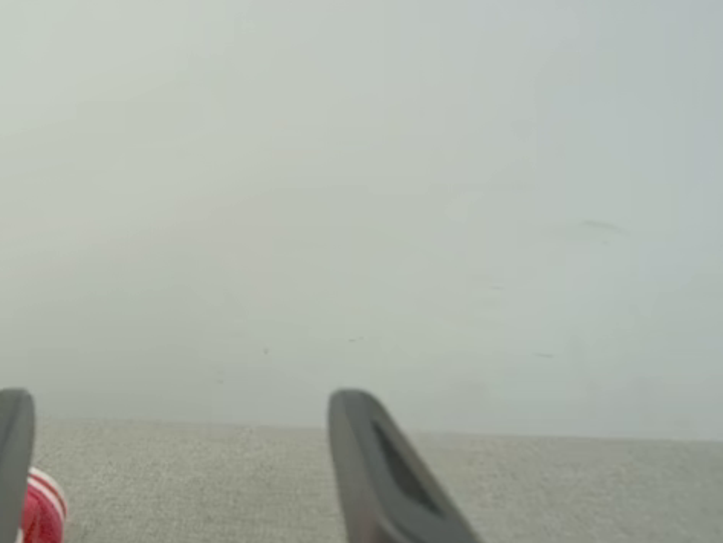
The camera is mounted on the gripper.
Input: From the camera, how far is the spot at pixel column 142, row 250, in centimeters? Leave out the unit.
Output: 57.2
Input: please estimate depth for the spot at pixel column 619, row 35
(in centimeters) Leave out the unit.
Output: 54.9
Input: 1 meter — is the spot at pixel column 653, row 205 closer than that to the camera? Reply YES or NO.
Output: YES
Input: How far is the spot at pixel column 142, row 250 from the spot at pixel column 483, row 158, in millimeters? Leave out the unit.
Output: 256
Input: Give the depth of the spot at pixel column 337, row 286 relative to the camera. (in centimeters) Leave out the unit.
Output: 58.9
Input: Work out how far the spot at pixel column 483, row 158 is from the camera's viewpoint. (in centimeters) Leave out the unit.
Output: 56.7
